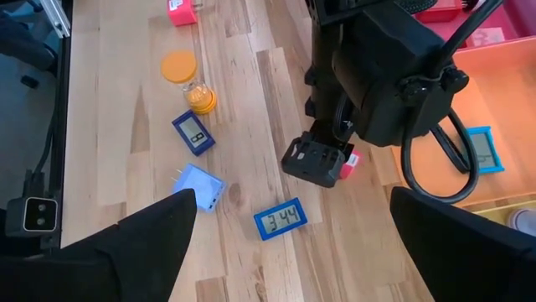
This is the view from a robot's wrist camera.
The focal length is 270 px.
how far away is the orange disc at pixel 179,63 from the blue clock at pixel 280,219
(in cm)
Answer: 23.0 cm
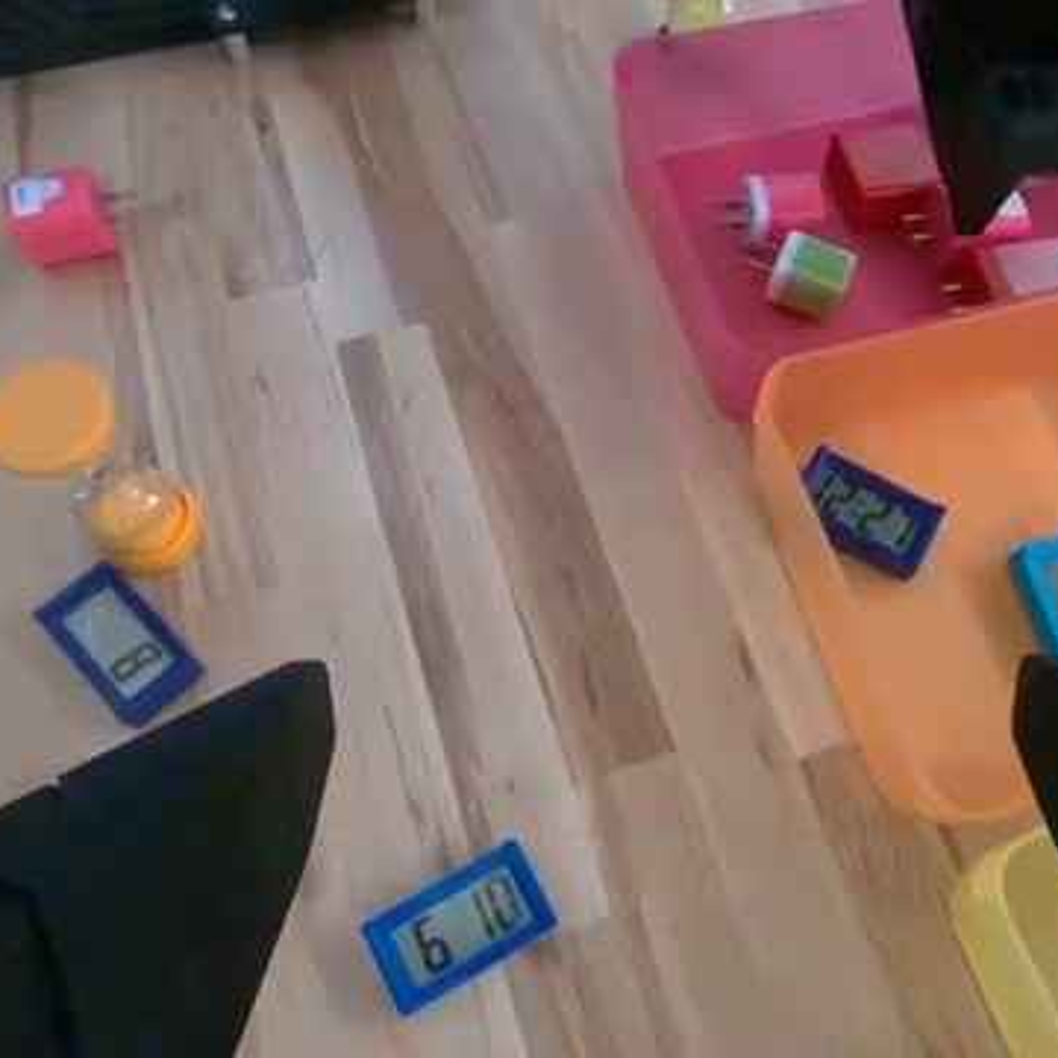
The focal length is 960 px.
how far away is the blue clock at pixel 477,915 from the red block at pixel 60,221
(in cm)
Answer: 36.2 cm
